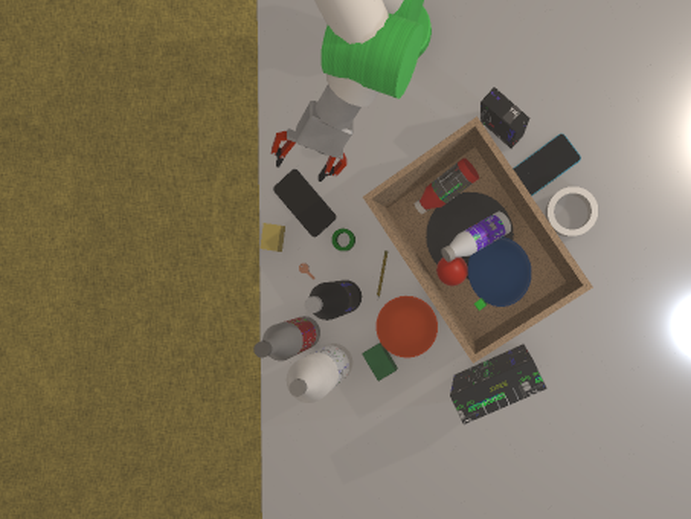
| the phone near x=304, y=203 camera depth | 1.5m |
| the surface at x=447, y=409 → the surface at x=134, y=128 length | 1.5m |
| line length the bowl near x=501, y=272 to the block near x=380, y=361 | 0.3m |
